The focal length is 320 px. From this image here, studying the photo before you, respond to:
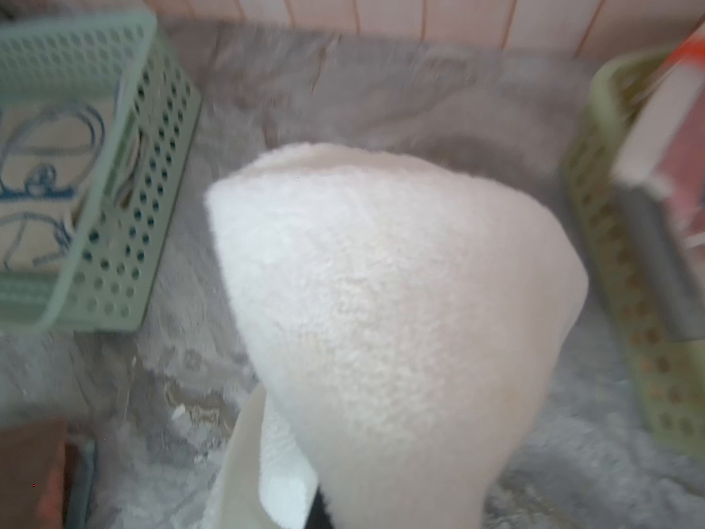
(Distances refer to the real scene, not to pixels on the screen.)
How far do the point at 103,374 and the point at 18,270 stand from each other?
136 millimetres

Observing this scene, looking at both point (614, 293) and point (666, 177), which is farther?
point (614, 293)

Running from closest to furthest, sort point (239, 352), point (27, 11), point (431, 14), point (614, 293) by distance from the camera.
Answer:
point (614, 293) < point (239, 352) < point (431, 14) < point (27, 11)

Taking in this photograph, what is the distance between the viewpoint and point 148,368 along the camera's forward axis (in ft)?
0.90

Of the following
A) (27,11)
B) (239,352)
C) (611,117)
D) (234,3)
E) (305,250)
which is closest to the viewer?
(305,250)

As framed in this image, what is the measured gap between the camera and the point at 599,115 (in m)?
0.18

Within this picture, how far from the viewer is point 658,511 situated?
0.600 feet

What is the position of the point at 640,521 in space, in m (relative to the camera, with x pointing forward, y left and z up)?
(0.183, -0.170, -0.141)

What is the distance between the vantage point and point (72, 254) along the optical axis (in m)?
0.22

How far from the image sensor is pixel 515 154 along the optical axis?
0.26 metres

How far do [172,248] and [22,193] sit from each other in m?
0.17

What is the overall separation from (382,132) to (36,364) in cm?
36.7

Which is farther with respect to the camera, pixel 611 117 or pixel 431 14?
pixel 431 14

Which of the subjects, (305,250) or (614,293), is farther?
(614,293)

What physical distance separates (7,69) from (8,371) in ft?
0.98

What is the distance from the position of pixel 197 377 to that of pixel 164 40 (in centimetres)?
26.4

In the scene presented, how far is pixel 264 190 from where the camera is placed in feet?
0.23

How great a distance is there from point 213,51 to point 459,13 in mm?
261

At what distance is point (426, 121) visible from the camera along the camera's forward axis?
28.0cm

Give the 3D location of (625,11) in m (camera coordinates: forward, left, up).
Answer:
(0.244, -0.216, 0.187)

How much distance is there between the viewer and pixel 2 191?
333mm

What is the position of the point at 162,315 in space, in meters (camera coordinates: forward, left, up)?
(0.283, 0.165, -0.041)

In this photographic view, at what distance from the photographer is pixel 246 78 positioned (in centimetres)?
33.6
